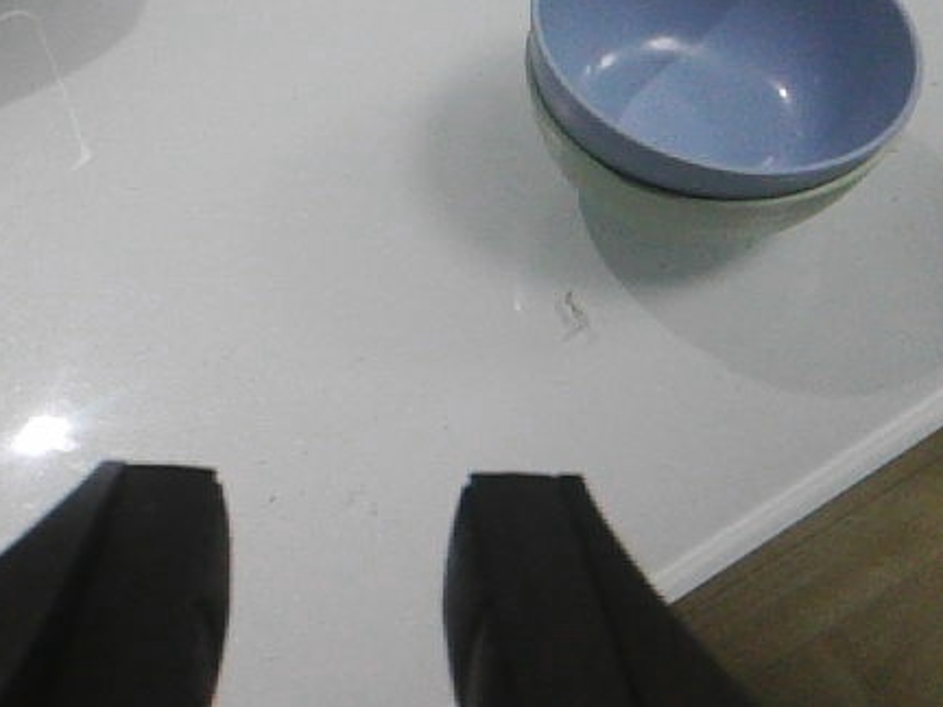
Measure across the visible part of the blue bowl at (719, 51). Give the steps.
Actual span: about 13.3 cm
Edges: (531, 50), (917, 50)
Span in pixels = 917 - 531 = 386 px
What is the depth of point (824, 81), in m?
0.409
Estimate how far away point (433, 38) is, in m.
0.484
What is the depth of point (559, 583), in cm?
9.5
